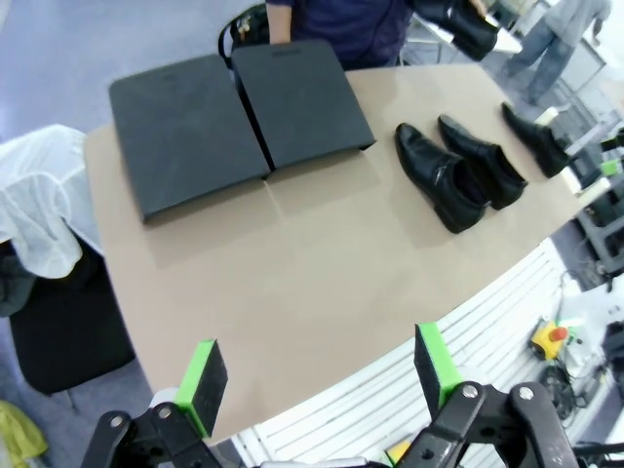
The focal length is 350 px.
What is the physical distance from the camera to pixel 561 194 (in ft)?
2.877

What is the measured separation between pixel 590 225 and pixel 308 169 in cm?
257.3

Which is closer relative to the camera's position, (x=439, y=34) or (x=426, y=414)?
(x=426, y=414)

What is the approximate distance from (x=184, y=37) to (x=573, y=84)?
11.860 ft

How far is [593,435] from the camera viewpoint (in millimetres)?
1503

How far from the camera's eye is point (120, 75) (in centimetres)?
168.6

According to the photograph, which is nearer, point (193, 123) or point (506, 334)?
point (193, 123)

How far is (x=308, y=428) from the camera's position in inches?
23.78

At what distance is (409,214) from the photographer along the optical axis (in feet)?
2.226

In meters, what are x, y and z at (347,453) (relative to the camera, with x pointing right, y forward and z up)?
(0.060, 0.599, -0.409)

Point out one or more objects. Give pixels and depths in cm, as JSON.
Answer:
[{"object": "white cloth", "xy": [39, 211], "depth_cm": 74.9}]

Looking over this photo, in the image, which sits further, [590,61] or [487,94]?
[590,61]

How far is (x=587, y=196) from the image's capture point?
1.160 metres

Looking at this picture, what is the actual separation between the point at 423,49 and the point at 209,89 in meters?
2.638

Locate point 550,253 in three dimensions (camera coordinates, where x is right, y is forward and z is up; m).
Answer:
(0.739, 0.951, -0.038)

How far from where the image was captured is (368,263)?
0.613m

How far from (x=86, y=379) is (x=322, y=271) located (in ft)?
2.642

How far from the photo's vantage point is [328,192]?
2.128ft
